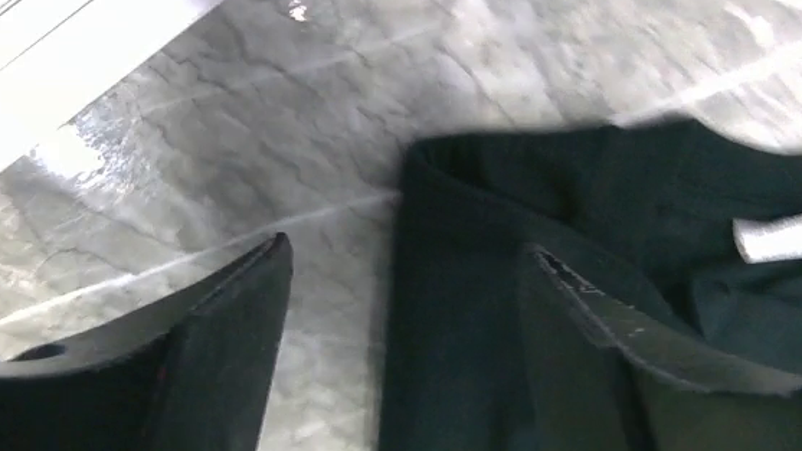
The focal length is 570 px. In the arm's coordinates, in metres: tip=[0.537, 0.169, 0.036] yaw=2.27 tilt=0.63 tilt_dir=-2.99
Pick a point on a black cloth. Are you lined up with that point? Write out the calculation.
Black cloth: pixel (553, 448)
Spot straight below the gripper: (386, 230)
Offset right in the image ~ 0.012 m
Offset up in the image ~ -0.018 m
Image right, in the arm's axes = (cos(yaw), sin(yaw)) = (cos(2.27), sin(2.27)) = (-0.644, 0.765)
Image up, in the arm's axes = (-sin(yaw), cos(yaw)) = (-0.765, -0.644)
Move = offset right * image right + offset up * image up = 0.012 * (-0.644, 0.765) + (-0.018) * (-0.765, -0.644) = (0.006, 0.021) m
New position = tip + move = (0.537, 0.169) + (0.006, 0.021) = (0.543, 0.190) m
Distance to move = sqrt(0.006**2 + 0.021**2) = 0.022 m
Lined up (within 0.02 m)? 0.022 >= 0.02, so no
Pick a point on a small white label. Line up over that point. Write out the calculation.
Small white label: pixel (796, 237)
Spot straight below the gripper: (386, 230)
Offset right in the image ~ 0.150 m
Offset up in the image ~ -0.019 m
Image right, in the arm's axes = (cos(yaw), sin(yaw)) = (cos(2.27), sin(2.27)) = (-0.644, 0.765)
Image up, in the arm's axes = (-sin(yaw), cos(yaw)) = (-0.765, -0.644)
Move = offset right * image right + offset up * image up = 0.150 * (-0.644, 0.765) + (-0.019) * (-0.765, -0.644) = (-0.082, 0.127) m
New position = tip + move = (0.537, 0.169) + (-0.082, 0.127) = (0.455, 0.296) m
Distance to move = sqrt((-0.082)**2 + 0.127**2) = 0.151 m
Lined up before the move (within 0.02 m)? 0.151 >= 0.02, so no
